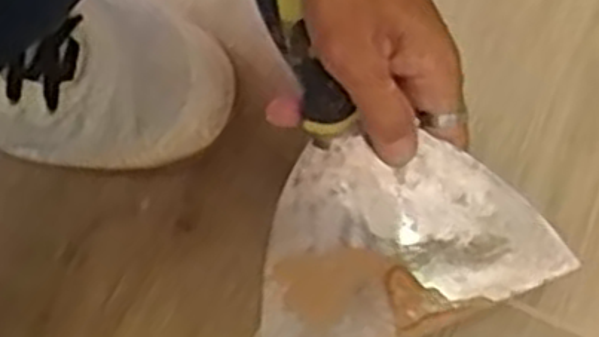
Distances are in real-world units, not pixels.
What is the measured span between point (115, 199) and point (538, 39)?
0.251 m

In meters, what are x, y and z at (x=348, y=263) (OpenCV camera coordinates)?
(0.022, 0.042, 0.439)

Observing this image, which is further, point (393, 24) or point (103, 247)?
point (103, 247)

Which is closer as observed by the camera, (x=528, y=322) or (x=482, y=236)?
(x=482, y=236)

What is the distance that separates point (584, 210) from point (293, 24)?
0.623 feet

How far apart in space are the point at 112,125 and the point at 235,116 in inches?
2.71

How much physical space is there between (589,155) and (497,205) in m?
0.118

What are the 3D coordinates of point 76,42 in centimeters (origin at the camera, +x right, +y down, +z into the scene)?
(-11.5, -6.6, 53.0)

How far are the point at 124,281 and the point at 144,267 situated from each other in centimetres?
1.2

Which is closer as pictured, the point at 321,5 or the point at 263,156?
the point at 321,5

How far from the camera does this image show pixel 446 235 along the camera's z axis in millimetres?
439

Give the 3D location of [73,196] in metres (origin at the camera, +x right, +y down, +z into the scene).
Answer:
(-0.122, 0.015, 0.560)

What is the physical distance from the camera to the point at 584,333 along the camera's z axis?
0.509 metres

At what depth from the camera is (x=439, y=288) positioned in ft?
1.433

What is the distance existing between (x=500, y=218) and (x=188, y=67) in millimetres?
193

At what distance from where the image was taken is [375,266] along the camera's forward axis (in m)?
0.437

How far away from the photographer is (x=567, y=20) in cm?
55.6

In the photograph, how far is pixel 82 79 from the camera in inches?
20.79

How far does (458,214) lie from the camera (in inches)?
17.30

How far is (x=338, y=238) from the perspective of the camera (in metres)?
0.443

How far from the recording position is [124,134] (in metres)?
0.527
